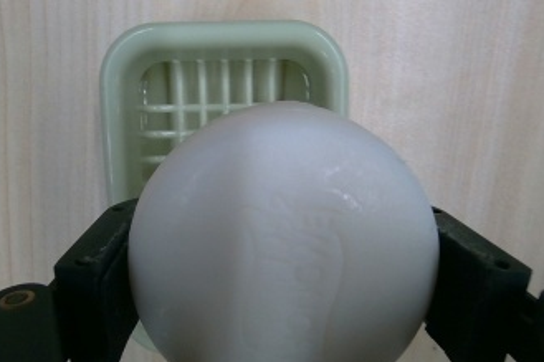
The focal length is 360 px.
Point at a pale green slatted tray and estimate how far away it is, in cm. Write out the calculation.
Pixel: (129, 75)
Opposite edges: (102, 124), (329, 36)
Size in pixels = √((329 - 102)² + (124 - 36)²) = 243 px
Real size ≈ 7.9 cm
Distance = focal length · real size / size in pixels = 360 · 7.9 / 243 = 11.7 cm
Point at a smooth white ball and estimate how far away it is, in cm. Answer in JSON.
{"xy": [285, 252], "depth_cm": 6.5}
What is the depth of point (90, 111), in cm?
15.0
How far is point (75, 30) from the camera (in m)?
0.144
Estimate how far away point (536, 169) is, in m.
0.157
